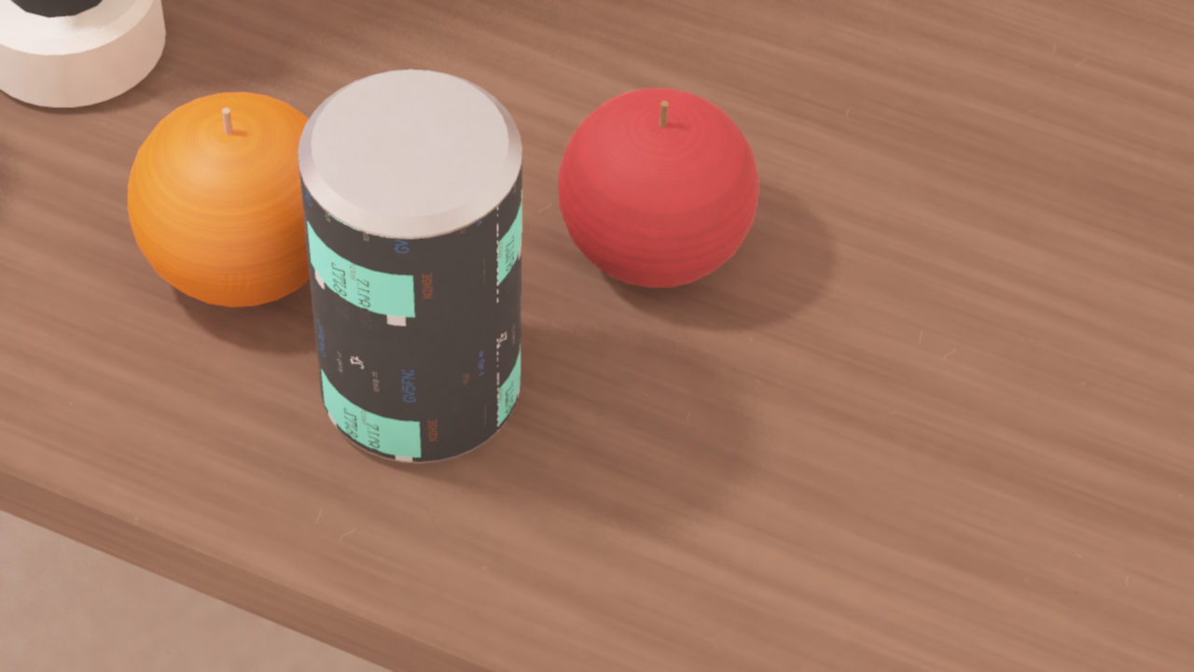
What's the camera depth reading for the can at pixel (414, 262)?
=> 731mm
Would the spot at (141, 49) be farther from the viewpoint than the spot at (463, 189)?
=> yes
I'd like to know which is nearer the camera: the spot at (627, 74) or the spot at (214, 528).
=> the spot at (214, 528)
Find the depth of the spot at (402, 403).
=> 786mm
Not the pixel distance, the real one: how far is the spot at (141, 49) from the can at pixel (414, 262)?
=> 219mm
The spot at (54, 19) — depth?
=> 885mm
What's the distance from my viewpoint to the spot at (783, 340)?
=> 852mm
